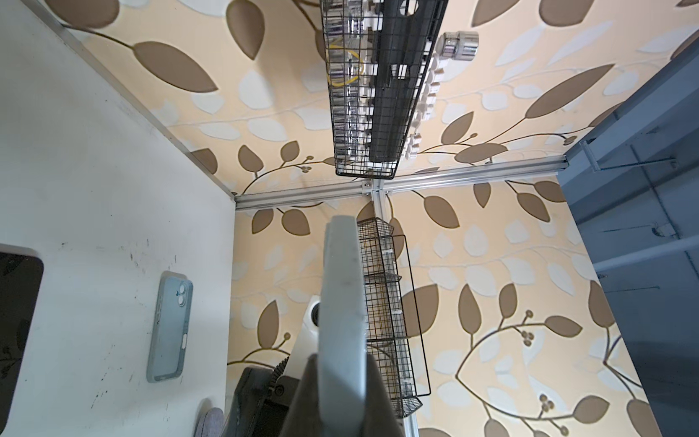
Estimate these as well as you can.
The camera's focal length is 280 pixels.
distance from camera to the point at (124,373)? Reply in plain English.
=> Along the camera's viewing axis, the point at (124,373) is 37.1 cm out.
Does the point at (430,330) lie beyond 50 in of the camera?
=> no
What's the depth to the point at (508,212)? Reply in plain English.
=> The point at (508,212) lies at roughly 79.9 cm from the camera.
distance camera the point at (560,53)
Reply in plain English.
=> The distance between the lens and the point at (560,53) is 47.9 cm.
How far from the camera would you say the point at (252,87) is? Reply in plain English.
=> Relative to the camera, the point at (252,87) sits at a depth of 47.2 cm.
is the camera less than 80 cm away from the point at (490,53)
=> yes
